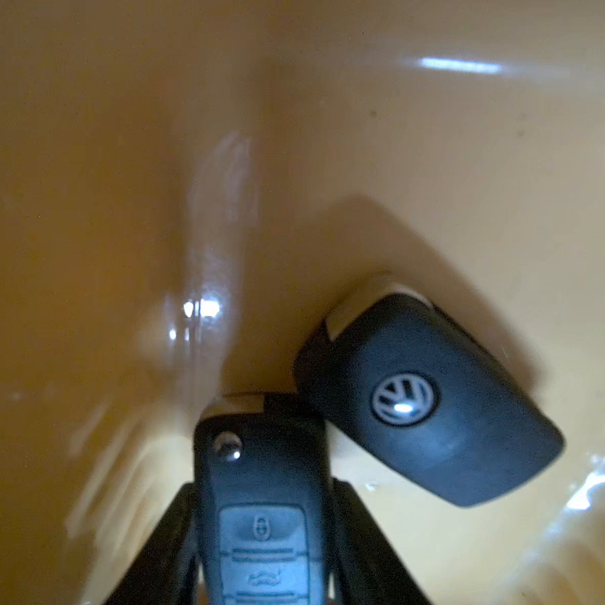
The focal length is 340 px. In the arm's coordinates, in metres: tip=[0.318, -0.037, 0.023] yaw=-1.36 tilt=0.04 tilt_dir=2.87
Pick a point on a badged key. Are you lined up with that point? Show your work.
Badged key: at (428, 403)
Going straight down, the gripper lands at: (259, 497)
Offset right in the image: about 0.039 m
Offset up in the image: about 0.035 m
Image right, in the arm's axes = (cos(yaw), sin(yaw)) = (cos(-1.36), sin(-1.36)) = (0.209, -0.978)
Image up, in the arm's axes = (-sin(yaw), cos(yaw)) = (0.978, 0.209)
Move = offset right * image right + offset up * image up = 0.039 * (0.209, -0.978) + 0.035 * (0.978, 0.209) = (0.042, -0.031) m
New position = tip + move = (0.318, -0.037) + (0.042, -0.031) = (0.360, -0.068) m
Length of the move = sqrt(0.042^2 + (-0.031)^2) = 0.052 m
Lined up (within 0.02 m)? 0.052 >= 0.02, so no
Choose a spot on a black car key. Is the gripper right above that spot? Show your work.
Black car key: at (261, 523)
Going straight down, the gripper lands at: (259, 497)
Offset right in the image: about 0.000 m
Offset up in the image: about 0.011 m (measured in the arm's xy plane; from this camera angle, the point appears below the landing spot)
Image right, in the arm's axes = (cos(yaw), sin(yaw)) = (cos(-1.36), sin(-1.36)) = (0.209, -0.978)
Image up, in the arm's axes = (-sin(yaw), cos(yaw)) = (0.978, 0.209)
Move = offset right * image right + offset up * image up = 0.000 * (0.209, -0.978) + 0.011 * (0.978, 0.209) = (0.011, 0.002) m
New position = tip + move = (0.318, -0.037) + (0.011, 0.002) = (0.329, -0.035) m
Length of the move = sqrt(0.011^2 + 0.002^2) = 0.011 m
Lined up (within 0.02 m)? 0.011 < 0.02, so yes
